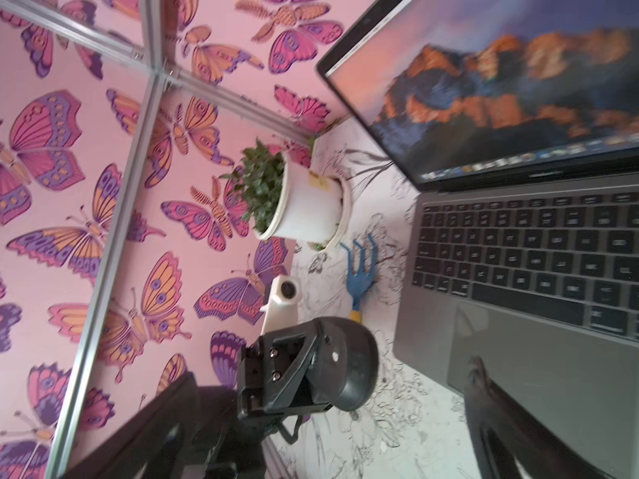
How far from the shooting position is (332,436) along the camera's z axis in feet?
1.49

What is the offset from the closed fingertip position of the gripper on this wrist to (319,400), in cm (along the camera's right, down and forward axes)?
(-0.4, 9.4, 16.2)

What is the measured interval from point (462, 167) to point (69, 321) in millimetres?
759

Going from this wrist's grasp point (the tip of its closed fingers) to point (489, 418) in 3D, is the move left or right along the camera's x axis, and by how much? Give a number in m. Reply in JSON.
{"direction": "right", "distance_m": 0.047}

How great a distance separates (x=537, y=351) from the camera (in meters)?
0.23

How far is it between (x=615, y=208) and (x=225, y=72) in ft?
2.23

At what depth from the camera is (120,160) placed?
0.60m

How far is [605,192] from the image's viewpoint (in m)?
0.20

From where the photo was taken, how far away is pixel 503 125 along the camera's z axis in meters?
0.23

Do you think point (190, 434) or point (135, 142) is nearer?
point (190, 434)

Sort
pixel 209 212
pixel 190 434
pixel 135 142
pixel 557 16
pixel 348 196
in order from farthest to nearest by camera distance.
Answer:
pixel 209 212 > pixel 135 142 > pixel 348 196 > pixel 557 16 > pixel 190 434

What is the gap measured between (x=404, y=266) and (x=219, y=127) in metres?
0.57

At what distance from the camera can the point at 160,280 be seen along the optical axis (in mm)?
641

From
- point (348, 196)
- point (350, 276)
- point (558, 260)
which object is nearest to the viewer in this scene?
point (558, 260)

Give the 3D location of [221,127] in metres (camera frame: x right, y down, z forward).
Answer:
(-0.250, -0.268, 0.695)

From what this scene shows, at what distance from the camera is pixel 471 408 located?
9.1 centimetres

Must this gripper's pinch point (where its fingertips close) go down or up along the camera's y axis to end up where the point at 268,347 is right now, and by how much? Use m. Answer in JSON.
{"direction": "down", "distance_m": 0.053}

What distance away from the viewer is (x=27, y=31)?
0.53 metres

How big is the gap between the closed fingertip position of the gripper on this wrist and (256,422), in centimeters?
20.8

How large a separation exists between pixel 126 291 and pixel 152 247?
103mm

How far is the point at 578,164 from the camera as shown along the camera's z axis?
0.22 m

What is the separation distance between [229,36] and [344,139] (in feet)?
0.93

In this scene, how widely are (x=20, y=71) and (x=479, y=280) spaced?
2.772ft

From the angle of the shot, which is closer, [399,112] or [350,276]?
[399,112]

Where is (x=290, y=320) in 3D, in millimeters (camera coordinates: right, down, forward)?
(-36, 93, 337)

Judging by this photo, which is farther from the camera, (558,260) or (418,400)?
(418,400)

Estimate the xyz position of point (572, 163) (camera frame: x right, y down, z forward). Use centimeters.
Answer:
(21.6, -6.1, 22.0)
